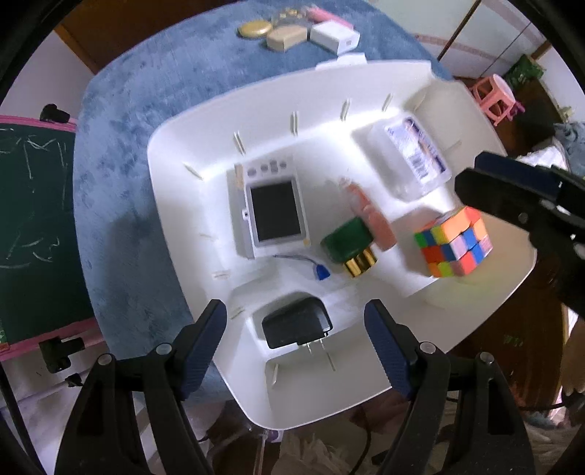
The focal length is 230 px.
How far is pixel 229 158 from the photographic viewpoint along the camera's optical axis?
8.50 inches

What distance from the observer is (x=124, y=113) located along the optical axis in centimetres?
22.4

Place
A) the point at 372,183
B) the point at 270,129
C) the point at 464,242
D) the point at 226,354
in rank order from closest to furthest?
the point at 226,354 < the point at 464,242 < the point at 270,129 < the point at 372,183

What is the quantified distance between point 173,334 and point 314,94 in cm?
27.9

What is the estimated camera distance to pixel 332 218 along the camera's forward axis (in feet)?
0.713

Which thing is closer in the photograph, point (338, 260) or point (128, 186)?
point (338, 260)

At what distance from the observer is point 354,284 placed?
0.698 feet

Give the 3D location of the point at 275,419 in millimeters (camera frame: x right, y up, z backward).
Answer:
(-13, -127, -126)

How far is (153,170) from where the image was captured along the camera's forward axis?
0.132 m

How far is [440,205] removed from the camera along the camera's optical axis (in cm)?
22.2

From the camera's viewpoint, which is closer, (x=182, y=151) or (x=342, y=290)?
(x=182, y=151)

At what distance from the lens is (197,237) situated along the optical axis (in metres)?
0.177

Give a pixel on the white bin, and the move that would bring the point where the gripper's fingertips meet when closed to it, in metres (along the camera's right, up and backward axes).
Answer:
[176, 205], offset (-0.090, 0.065, -0.023)

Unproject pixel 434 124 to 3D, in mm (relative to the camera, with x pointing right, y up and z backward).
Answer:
(182, 154, -216)

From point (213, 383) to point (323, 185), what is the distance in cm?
24.4

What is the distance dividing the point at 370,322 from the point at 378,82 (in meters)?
0.218

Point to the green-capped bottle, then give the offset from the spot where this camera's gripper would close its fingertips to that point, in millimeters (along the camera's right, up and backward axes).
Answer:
(347, 243), offset (44, 36, -48)

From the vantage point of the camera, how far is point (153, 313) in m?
0.206

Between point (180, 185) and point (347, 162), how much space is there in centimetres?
16.7
